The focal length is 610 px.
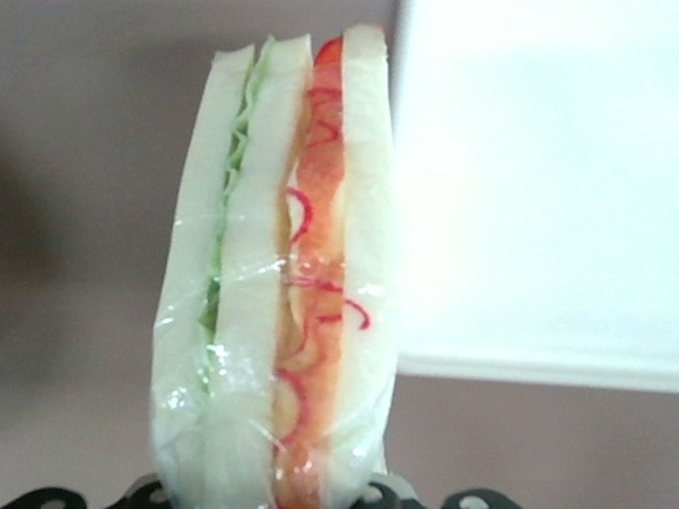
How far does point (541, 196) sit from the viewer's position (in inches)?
12.63

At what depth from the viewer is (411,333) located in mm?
356

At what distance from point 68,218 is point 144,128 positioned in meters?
0.07

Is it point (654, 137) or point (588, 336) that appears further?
point (588, 336)

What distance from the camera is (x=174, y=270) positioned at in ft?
0.41

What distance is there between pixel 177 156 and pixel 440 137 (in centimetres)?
13.3

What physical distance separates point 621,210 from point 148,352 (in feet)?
0.91

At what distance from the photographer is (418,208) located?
1.051ft

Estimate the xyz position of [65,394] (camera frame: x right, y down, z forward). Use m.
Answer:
(-0.169, 0.087, 0.374)

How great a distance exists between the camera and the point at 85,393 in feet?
1.23

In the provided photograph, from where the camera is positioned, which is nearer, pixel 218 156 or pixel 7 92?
pixel 218 156

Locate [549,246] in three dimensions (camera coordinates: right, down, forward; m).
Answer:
(0.114, -0.004, 0.335)

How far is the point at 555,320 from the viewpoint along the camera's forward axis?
357 mm

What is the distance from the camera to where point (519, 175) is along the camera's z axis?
31.5 cm

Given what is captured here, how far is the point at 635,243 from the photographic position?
13.19 inches

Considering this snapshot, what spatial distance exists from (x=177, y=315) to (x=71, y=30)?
21.8 cm

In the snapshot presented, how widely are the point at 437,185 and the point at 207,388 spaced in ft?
0.74

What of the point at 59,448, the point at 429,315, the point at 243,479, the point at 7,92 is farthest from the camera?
the point at 59,448

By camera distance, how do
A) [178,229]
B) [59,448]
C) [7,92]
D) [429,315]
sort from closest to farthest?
[178,229] → [7,92] → [429,315] → [59,448]

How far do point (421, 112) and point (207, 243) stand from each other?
0.20 metres

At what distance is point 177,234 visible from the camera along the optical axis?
0.422 feet

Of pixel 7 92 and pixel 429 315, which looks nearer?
pixel 7 92

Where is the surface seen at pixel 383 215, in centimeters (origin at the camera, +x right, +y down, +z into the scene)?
(0.9, -0.8, 13.0)
